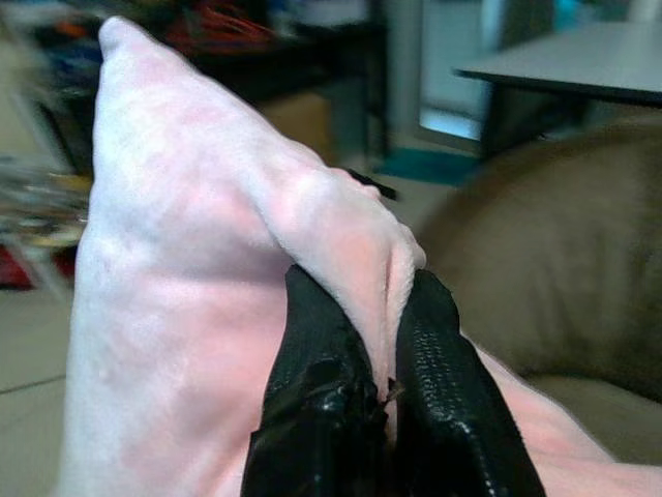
Which one is deeper in the image, the point at (x=223, y=443) or the point at (x=411, y=252)?
point at (x=223, y=443)

Could you tell me how far apart the point at (x=217, y=211) and the point at (x=207, y=210) really are? Report lengths in cm.
0.3

Does the point at (x=217, y=211) lie beyond 20cm of the camera? Write 1 for yes and 0 for no.
0

